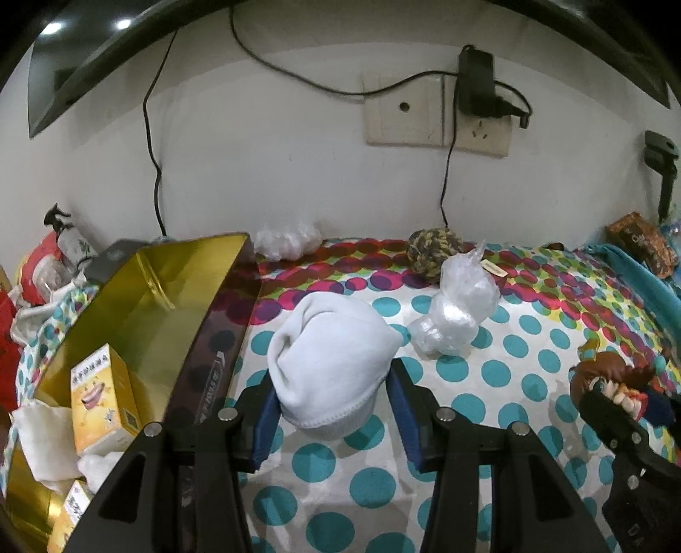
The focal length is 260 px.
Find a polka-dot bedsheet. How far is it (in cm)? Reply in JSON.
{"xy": [348, 494], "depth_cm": 10.9}
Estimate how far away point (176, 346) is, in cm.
19.5
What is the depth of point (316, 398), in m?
0.095
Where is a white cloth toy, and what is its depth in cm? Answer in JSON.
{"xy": [330, 356], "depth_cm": 9.9}
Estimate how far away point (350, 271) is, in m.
0.267
